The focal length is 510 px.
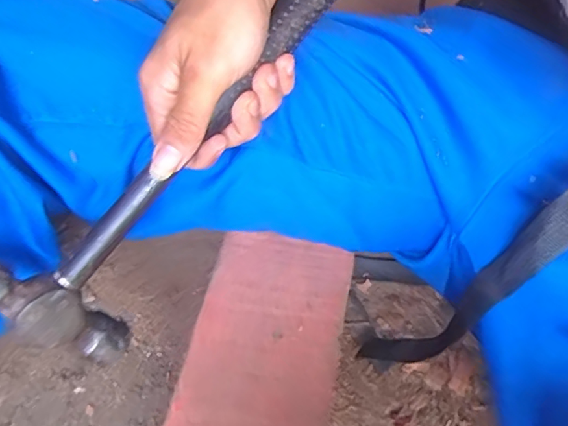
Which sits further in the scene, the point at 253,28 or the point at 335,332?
the point at 335,332

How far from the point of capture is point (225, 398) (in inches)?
12.42

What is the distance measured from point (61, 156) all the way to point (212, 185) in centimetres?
9.6

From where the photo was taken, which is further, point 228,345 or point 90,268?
point 228,345

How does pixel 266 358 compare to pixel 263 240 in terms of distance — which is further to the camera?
pixel 263 240

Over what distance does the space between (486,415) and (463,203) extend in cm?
15.8

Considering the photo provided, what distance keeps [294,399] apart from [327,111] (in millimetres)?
182

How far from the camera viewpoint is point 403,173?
333mm

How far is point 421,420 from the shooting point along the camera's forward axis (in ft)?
1.194

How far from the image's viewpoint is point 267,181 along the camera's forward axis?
333 mm

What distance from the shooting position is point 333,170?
333 mm

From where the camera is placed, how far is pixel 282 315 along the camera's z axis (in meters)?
0.348

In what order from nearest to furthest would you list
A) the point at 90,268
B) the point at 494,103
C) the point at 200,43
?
the point at 200,43
the point at 90,268
the point at 494,103

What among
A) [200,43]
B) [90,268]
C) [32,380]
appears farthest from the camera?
[32,380]

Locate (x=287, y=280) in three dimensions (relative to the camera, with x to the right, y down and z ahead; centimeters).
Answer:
(0.3, 4.7, 36.5)

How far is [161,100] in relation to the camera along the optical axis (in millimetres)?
284

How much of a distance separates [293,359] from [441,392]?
0.119m

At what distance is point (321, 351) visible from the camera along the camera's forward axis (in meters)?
0.335

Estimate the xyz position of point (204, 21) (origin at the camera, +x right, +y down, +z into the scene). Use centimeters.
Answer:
(-4.1, -9.8, 25.9)

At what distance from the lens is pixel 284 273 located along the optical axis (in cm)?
36.9

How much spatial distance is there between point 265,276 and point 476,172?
15.7 cm

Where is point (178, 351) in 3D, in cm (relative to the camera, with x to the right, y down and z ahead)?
(-7.9, 10.3, 38.7)
